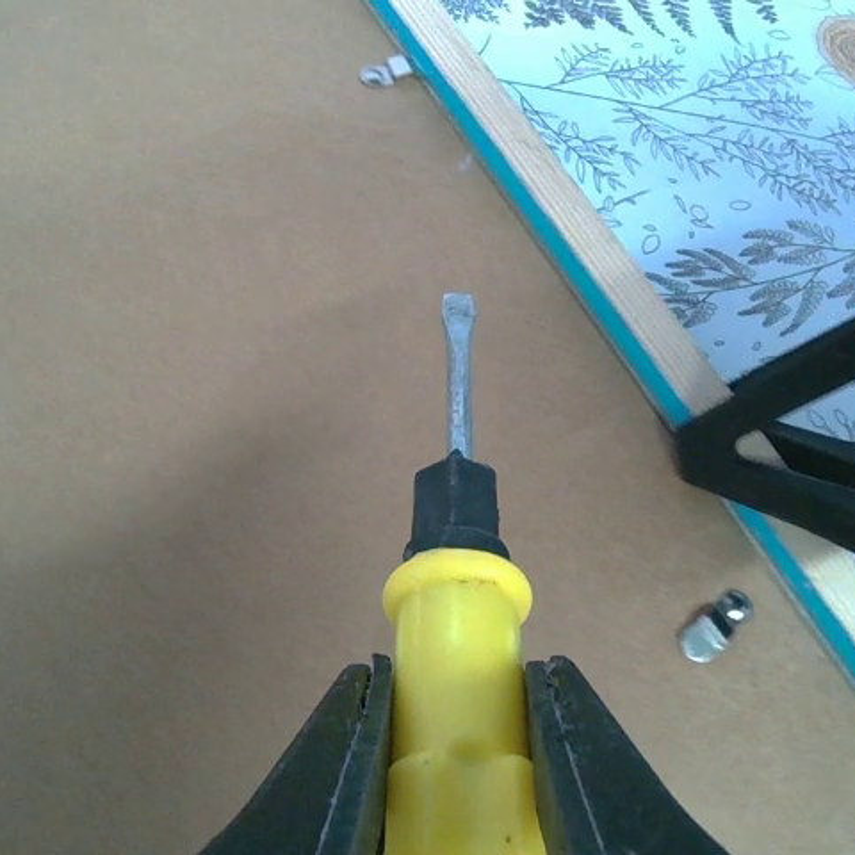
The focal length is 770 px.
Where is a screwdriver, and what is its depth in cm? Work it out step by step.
Position in the image: (458, 597)
Edges: (392, 575), (522, 574)
Span in the image = √((522 - 392)² + (575 - 574)²) = 130 px
Physical span ≈ 1.6 cm
Depth = focal length · physical span / span in the image = 770 · 1.6 / 130 = 9.5 cm
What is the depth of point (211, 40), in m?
0.22
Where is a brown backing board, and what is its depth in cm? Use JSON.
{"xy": [86, 241], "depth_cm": 18.9}
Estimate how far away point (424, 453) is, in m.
0.19
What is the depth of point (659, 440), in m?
0.20
